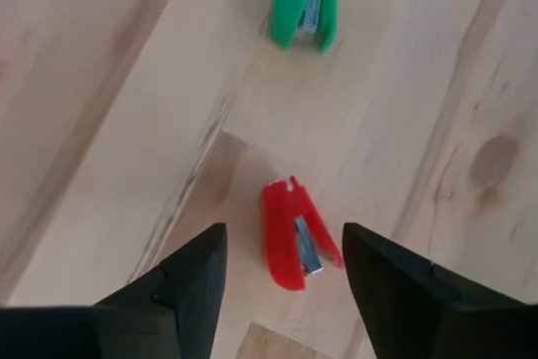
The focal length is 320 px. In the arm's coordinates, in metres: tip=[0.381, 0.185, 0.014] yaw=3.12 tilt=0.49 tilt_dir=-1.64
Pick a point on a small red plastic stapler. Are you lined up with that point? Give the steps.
Small red plastic stapler: at (298, 244)
Spot straight below the gripper: (288, 234)
Gap right in the image: about 0.004 m
Gap up in the image: about -0.004 m
Image right, in the arm's axes = (cos(yaw), sin(yaw)) = (cos(3.12), sin(3.12)) = (-1.000, 0.022)
Image up, in the arm's axes = (-sin(yaw), cos(yaw)) = (-0.022, -1.000)
Move = gap right * image right + gap up * image up = 0.004 * (-1.000, 0.022) + (-0.004) * (-0.022, -1.000) = (-0.004, 0.004) m
Goal = tip + move = (0.381, 0.185) + (-0.004, 0.004) = (0.377, 0.189) m
Length of the move = sqrt((-0.004)^2 + 0.004^2) = 0.006 m
Lined up (within 0.02 m)? 0.006 < 0.02, so yes
